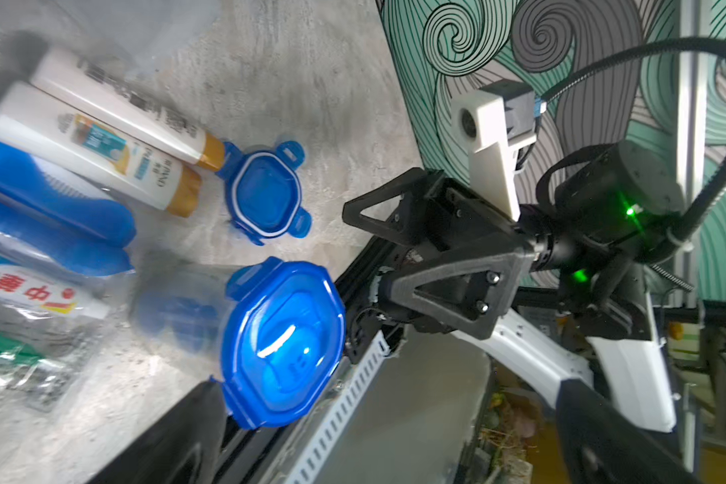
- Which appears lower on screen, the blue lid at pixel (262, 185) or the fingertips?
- the fingertips
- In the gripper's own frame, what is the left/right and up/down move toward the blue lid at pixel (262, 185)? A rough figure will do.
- 0.13 m to the left, then 0.06 m down
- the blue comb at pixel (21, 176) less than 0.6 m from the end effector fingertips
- yep
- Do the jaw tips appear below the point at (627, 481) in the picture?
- nope
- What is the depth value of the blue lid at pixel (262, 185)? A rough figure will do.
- 0.35 m
